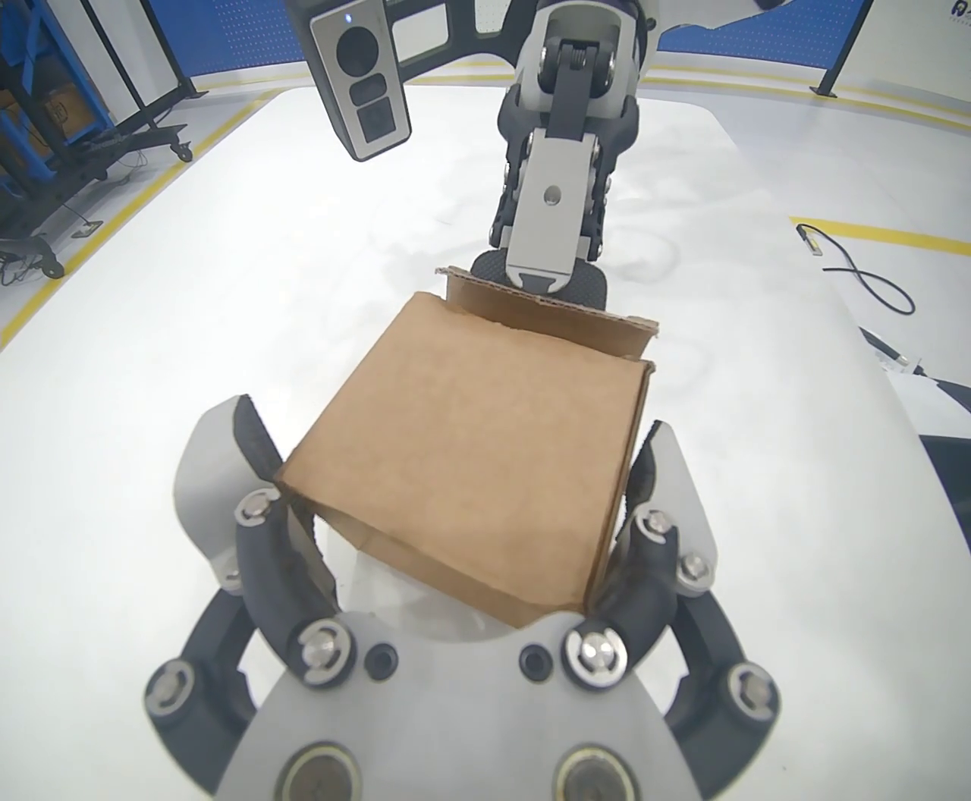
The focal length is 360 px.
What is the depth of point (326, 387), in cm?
20.8
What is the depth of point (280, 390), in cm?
20.7
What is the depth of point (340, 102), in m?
0.158
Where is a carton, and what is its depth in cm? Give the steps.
Position in the image: (486, 394)
Endpoints: (328, 404), (623, 484)
Apparent span = sqrt((623 - 328)**2 + (484 - 404)**2) = 306 px
True span ~ 8.5 cm
Depth = focal length * true span / apparent span = 360 * 8.5 / 306 = 10.0 cm
